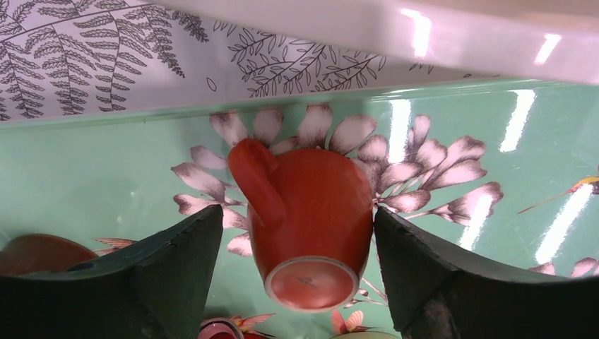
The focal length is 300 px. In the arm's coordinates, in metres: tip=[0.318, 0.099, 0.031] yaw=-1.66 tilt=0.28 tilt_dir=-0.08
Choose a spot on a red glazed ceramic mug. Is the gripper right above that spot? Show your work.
Red glazed ceramic mug: at (304, 186)
Going straight down, the gripper lands at: (296, 210)
Error right in the image ~ 0.004 m
Error up in the image ~ 0.022 m
Image right, in the arm's axes = (cos(yaw), sin(yaw)) = (cos(-1.66), sin(-1.66)) = (-0.089, -0.996)
Image up, in the arm's axes = (-sin(yaw), cos(yaw)) = (0.996, -0.089)
Move = error right * image right + error up * image up = 0.004 * (-0.089, -0.996) + 0.022 * (0.996, -0.089) = (0.022, -0.006) m
Goal = tip + move = (0.318, 0.099) + (0.022, -0.006) = (0.340, 0.093) m
Distance to move = sqrt(0.022**2 + (-0.006)**2) = 0.023 m
Lined up (within 0.02 m)? 0.023 >= 0.02, so no
